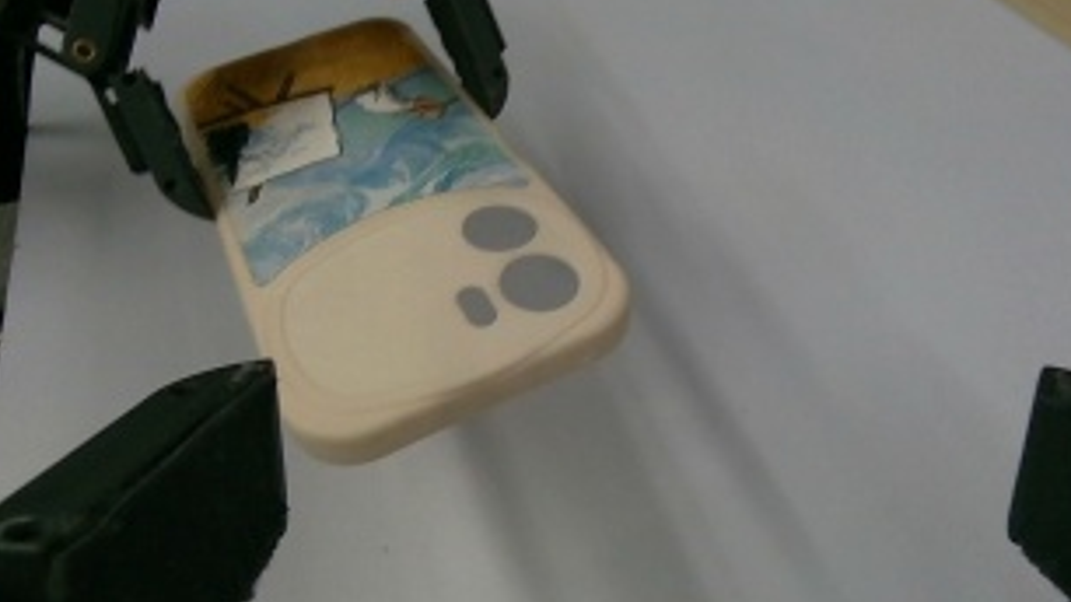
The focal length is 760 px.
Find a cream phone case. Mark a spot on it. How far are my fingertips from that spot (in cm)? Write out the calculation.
Where the fingertips would meet: pixel (629, 372), depth ≈ 11.2 cm
Cream phone case: pixel (432, 285), depth ≈ 17.4 cm
Ahead = object depth − fingertip depth = 17.4 − 11.2 = 6.2 cm
Right of the fingertips ≈ -4.0 cm
Down from the fingertips ≈ -1.6 cm
Straight-line distance = √(ahead² + right² + down²) = √(6.2² + (-4.0)² + (-1.6)²) = 7.5 cm
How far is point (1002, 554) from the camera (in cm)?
21.9
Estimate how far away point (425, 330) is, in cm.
16.6
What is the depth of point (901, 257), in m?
0.289
